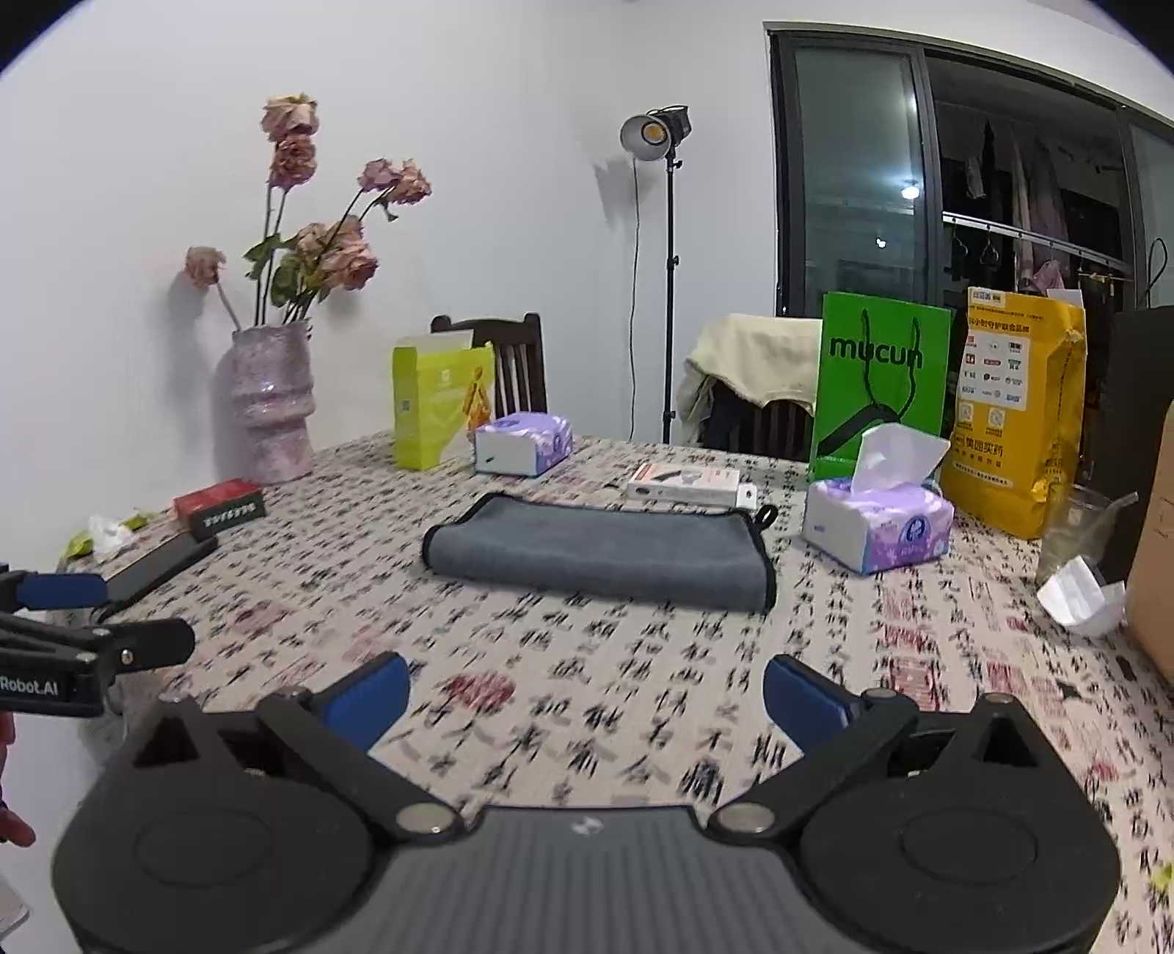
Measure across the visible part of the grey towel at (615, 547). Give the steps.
Actual size ≈ 29.0 cm
Edges: (430, 528), (772, 564)
Size in pixels = sqrt((772 - 430)^2 + (564 - 528)^2) = 344 px
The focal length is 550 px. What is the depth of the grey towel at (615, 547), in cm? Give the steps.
Depth = focal length * actual size / size in pixels = 550 * 29.0 / 344 = 46.4 cm
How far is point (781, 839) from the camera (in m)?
0.05
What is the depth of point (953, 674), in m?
0.32
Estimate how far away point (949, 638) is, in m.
0.36
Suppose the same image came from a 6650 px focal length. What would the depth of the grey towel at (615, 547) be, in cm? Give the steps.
Depth = focal length * actual size / size in pixels = 6650 * 29.0 / 344 = 560.6 cm
